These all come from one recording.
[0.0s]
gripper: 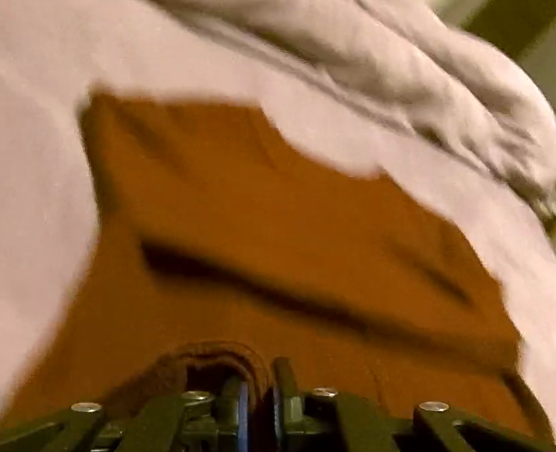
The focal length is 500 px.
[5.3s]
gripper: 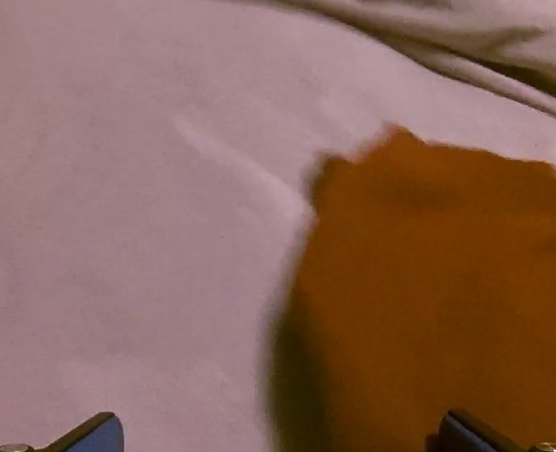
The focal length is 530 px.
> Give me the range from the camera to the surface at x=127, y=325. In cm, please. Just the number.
17.8
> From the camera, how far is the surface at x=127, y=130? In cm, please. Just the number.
27.0
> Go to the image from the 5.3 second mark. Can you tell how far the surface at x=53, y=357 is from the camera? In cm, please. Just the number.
16.1
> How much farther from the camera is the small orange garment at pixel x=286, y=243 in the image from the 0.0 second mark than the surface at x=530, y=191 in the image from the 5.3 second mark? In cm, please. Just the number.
8.9
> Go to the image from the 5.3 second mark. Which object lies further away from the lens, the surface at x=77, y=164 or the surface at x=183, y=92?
surface at x=183, y=92
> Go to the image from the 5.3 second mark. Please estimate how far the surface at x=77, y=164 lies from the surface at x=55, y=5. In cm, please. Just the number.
22.7
